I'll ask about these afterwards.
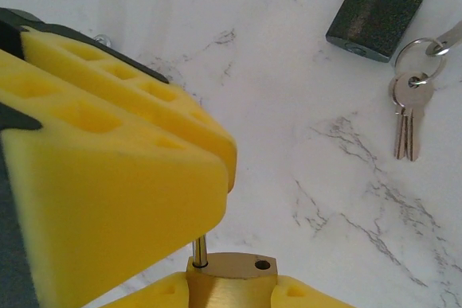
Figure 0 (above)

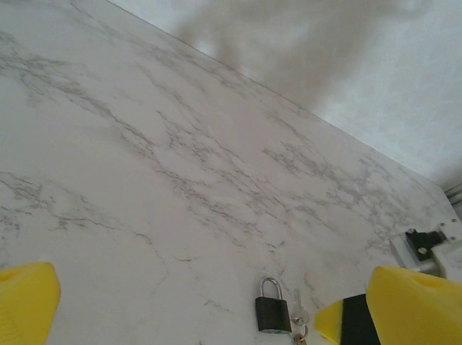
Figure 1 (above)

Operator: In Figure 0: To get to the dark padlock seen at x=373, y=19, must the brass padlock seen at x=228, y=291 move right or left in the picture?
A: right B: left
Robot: A
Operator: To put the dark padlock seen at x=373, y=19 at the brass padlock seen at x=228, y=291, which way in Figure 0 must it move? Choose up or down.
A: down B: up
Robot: A
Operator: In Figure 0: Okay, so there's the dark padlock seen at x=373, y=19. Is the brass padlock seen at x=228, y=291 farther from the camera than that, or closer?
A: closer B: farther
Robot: A
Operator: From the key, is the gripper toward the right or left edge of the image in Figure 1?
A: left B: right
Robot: A
